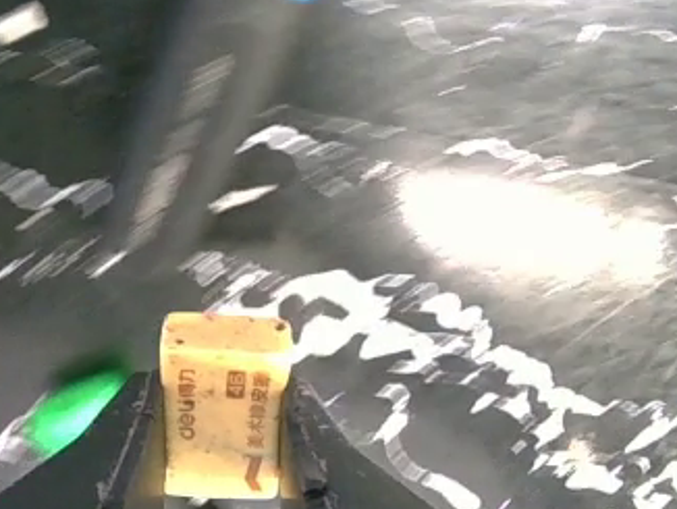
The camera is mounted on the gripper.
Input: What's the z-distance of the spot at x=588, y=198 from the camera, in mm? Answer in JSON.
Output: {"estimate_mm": 206}
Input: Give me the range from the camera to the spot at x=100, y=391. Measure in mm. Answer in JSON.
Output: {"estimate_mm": 209}
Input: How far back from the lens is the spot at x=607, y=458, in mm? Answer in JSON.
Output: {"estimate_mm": 237}
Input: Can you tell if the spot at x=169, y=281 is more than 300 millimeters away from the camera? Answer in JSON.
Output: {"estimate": false}
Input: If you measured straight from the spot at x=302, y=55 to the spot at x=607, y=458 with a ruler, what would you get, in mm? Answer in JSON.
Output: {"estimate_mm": 142}
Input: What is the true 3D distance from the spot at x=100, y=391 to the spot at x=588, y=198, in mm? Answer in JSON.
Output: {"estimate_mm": 133}
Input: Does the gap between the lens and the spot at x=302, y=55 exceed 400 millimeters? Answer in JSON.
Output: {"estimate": false}
